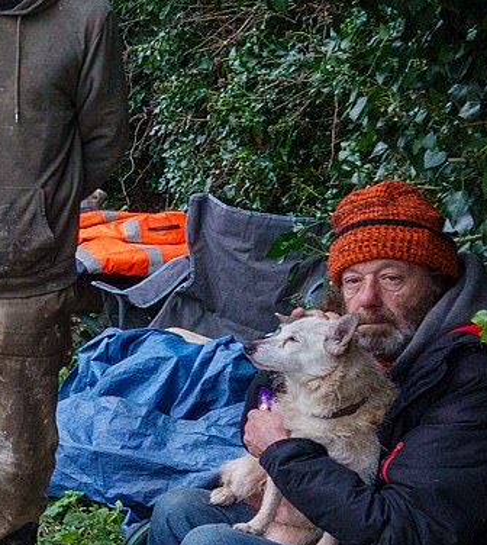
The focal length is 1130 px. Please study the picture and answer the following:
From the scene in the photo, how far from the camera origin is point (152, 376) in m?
5.69

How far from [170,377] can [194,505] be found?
2275 mm

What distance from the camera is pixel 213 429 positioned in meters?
5.25

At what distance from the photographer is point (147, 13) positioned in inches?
379

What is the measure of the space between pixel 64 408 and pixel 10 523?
1.80 metres

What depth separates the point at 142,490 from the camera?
500 cm

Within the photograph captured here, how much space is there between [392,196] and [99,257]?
13.6ft

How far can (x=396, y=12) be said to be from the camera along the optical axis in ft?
11.6

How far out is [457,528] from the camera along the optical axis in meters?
2.68

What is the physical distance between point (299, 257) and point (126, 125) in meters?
2.41

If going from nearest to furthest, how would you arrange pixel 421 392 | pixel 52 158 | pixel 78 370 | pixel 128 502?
pixel 421 392, pixel 52 158, pixel 128 502, pixel 78 370

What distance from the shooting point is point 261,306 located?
20.8ft

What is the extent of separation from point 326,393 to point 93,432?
2.45 metres

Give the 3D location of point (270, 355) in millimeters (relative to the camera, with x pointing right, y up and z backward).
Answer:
(73, -229, -3111)

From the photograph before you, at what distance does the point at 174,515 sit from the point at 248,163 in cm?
404

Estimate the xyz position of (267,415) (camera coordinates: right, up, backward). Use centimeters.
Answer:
(7, -40, -316)

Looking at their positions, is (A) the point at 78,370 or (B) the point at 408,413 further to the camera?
(A) the point at 78,370

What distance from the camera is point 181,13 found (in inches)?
339

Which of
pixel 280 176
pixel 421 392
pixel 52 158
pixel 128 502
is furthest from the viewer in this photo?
pixel 280 176

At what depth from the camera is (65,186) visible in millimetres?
3590

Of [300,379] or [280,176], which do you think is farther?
[280,176]

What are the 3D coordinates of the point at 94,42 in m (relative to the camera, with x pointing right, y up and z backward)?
(-0.46, 0.72, -3.55)
